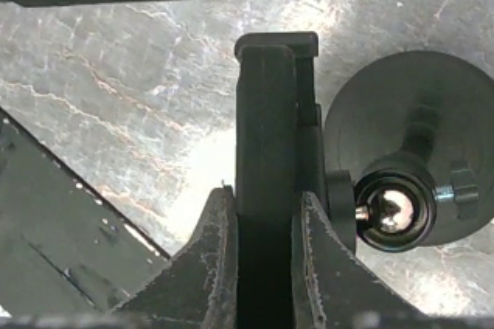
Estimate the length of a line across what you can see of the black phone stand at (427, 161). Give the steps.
Physical span ≈ 11.1 cm
Opposite edges: (400, 53), (447, 242)
Apparent span = √((447 − 400)² + (242 − 53)²) = 195 px
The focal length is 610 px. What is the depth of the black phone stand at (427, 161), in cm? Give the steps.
Distance = focal length × physical span / apparent span = 610 × 11.1 / 195 = 34.7 cm
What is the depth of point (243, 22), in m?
0.385
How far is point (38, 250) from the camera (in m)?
0.433
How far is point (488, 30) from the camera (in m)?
0.343
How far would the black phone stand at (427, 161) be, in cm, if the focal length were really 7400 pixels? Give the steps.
Distance = focal length × physical span / apparent span = 7400 × 11.1 / 195 = 421.2 cm
